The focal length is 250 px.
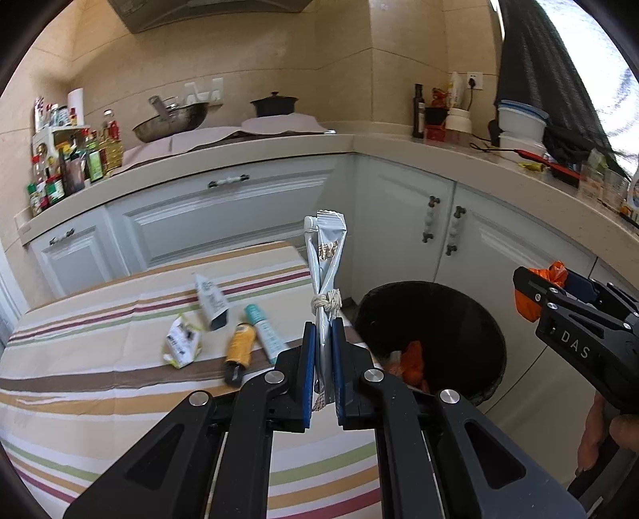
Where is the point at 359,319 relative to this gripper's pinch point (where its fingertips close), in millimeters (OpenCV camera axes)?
(60, 48, 262)

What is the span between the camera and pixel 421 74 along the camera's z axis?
0.705 meters

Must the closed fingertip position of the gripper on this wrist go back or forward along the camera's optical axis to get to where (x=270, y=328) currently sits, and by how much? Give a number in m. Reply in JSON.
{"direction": "forward", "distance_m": 0.130}

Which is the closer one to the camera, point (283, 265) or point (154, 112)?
point (283, 265)

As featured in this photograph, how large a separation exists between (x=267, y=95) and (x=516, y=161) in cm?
108.3

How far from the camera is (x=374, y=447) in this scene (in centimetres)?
15.6

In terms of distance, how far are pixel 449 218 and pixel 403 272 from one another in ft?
0.792

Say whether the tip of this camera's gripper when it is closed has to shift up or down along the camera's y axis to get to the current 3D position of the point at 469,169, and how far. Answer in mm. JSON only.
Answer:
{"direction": "up", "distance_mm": 221}

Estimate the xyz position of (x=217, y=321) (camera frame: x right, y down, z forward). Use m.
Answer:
(-0.125, 0.063, 0.267)

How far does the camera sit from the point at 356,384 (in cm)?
7.8

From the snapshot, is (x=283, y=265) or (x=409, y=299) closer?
(x=283, y=265)

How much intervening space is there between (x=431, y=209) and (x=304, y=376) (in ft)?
1.683

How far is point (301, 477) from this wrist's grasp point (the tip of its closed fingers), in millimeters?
127

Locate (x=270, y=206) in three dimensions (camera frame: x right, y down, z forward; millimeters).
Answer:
(-157, -188, 716)

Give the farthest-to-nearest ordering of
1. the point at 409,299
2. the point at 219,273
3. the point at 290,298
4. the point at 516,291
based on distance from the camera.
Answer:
the point at 409,299, the point at 219,273, the point at 290,298, the point at 516,291

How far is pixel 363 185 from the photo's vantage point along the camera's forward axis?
0.760 metres

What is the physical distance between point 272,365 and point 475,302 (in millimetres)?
375

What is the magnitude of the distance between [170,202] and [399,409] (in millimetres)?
711

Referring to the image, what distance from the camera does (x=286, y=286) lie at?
0.341m

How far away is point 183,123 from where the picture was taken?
623 millimetres

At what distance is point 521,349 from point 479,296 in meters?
0.157

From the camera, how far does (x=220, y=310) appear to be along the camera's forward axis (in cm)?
26.9

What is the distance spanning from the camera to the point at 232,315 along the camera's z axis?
0.291 meters

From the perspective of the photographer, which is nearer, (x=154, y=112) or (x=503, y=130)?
(x=503, y=130)

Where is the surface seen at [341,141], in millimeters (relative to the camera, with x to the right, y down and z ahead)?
(56, -390, 680)

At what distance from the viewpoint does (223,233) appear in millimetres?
691

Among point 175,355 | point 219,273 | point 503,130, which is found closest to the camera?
point 175,355
